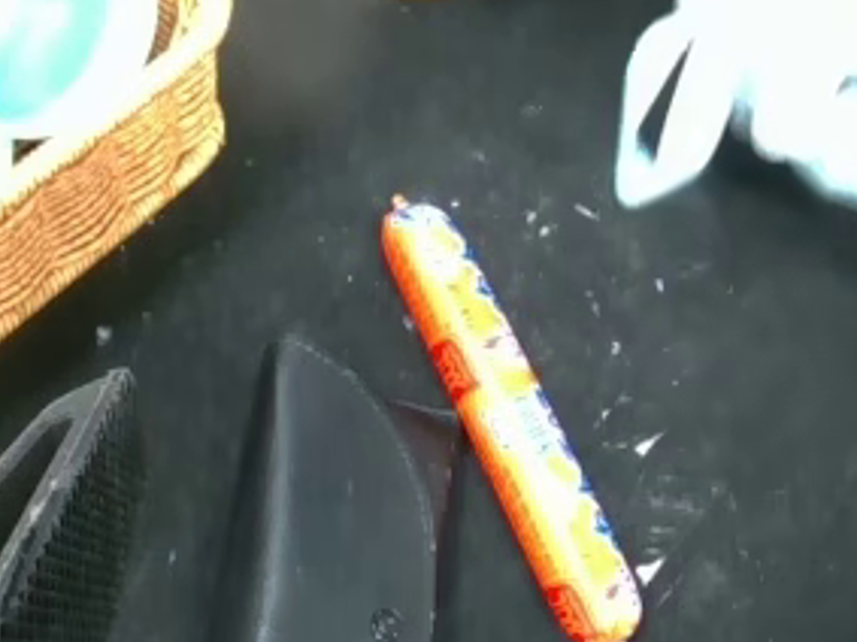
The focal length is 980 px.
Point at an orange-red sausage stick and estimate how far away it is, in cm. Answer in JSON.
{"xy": [507, 458], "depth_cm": 31.7}
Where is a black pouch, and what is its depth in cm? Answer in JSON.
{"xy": [295, 640], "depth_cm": 26.8}
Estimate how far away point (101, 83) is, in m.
0.29
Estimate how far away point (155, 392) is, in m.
0.33
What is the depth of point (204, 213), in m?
0.35
